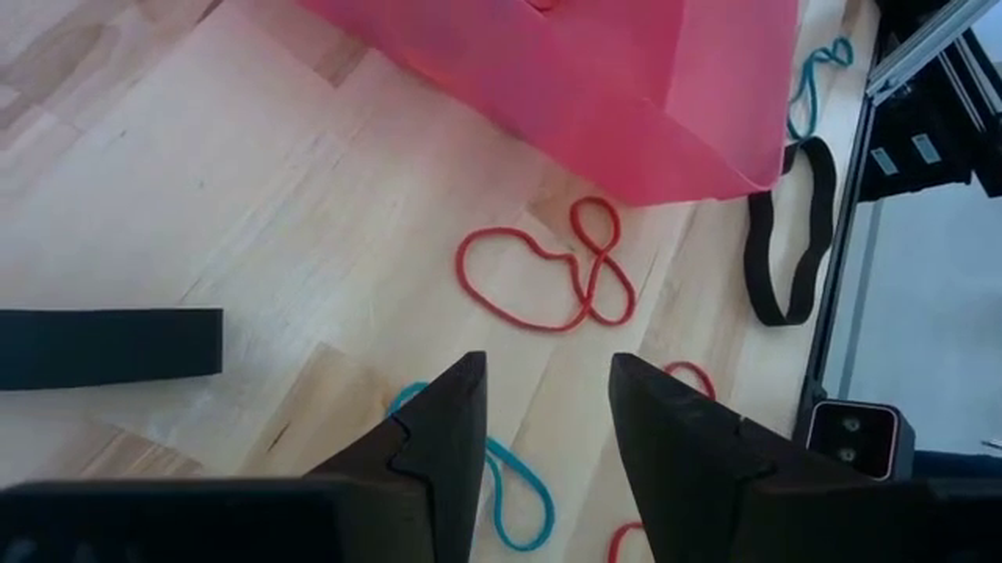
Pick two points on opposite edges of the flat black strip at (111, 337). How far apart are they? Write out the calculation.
Actual size: about 1.9 cm
Endpoints: (111, 310), (112, 384)
Apparent size = sqrt((112 - 111)^2 + (384 - 310)^2) = 74 px
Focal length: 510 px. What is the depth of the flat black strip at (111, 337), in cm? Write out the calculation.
Depth = focal length * actual size / apparent size = 510 * 1.9 / 74 = 13.1 cm
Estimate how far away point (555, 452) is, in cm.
21.7
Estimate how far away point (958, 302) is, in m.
1.967
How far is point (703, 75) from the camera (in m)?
0.274
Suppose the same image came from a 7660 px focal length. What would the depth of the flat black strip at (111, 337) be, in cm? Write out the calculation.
Depth = focal length * actual size / apparent size = 7660 * 1.9 / 74 = 196.7 cm
